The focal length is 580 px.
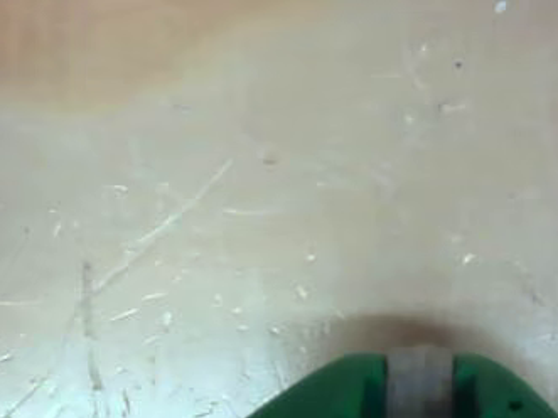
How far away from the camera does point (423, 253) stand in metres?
0.139

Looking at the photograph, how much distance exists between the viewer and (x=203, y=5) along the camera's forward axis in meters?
0.148

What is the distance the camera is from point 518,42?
5.49 inches

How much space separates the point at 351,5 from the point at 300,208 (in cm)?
5.1

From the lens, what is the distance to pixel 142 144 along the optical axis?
14.8cm

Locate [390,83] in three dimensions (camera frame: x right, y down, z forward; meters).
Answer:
(0.027, -0.031, 0.143)

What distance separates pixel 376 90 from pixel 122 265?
0.249 feet

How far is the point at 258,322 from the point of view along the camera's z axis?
14.2 centimetres

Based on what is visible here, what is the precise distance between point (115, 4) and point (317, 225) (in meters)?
0.075

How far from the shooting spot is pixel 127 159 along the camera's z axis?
0.148 metres

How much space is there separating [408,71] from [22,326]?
0.373ft

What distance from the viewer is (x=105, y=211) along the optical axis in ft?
0.486

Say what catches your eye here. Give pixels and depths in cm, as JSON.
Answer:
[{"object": "scratched wooden counter", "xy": [115, 230], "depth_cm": 14.8}]

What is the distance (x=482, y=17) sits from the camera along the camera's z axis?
14.1 cm

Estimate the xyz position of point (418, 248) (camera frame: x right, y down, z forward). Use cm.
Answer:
(3.4, 1.0, 13.9)
